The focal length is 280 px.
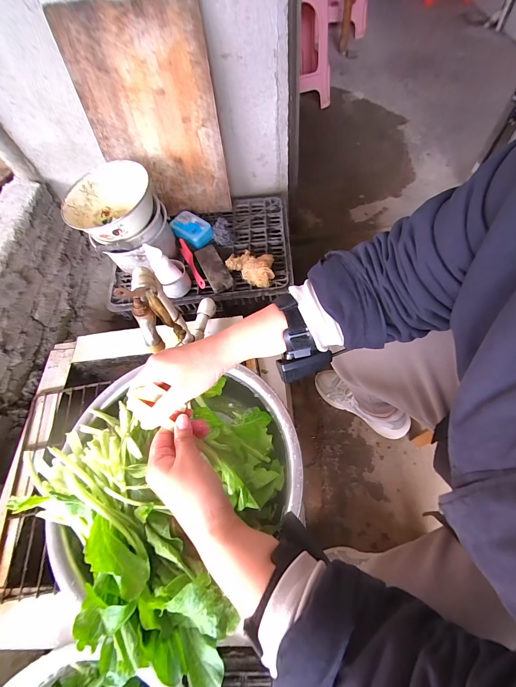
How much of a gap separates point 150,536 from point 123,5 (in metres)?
0.924

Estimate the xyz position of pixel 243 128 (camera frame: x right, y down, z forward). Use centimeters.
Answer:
(-3.7, -60.4, 81.5)

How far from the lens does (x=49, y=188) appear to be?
0.877m

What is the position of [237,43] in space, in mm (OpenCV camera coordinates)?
(-45, -683, 667)

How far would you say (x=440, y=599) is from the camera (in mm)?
260

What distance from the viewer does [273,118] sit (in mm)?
813

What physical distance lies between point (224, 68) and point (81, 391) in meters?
0.837

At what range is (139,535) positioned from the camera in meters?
0.370

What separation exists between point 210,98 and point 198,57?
7.1cm

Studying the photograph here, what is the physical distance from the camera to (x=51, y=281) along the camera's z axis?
2.858 feet

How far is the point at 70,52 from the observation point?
60.9 cm

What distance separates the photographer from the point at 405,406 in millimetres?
418

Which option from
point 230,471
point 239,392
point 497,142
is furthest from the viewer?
point 497,142

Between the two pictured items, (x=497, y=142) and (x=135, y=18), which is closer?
(x=135, y=18)

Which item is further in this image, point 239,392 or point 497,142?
point 497,142

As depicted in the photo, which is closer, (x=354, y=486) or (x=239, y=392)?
(x=239, y=392)

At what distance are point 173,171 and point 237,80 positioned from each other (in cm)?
26.9

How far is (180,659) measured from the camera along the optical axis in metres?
0.310

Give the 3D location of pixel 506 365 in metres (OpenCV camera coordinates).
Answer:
(0.157, 0.015, 0.170)

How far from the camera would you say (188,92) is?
0.673 metres

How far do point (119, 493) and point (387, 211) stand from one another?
4.380ft

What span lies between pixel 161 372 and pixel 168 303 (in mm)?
185

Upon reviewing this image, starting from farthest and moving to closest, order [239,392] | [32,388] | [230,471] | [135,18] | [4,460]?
[32,388] > [4,460] > [135,18] > [239,392] > [230,471]
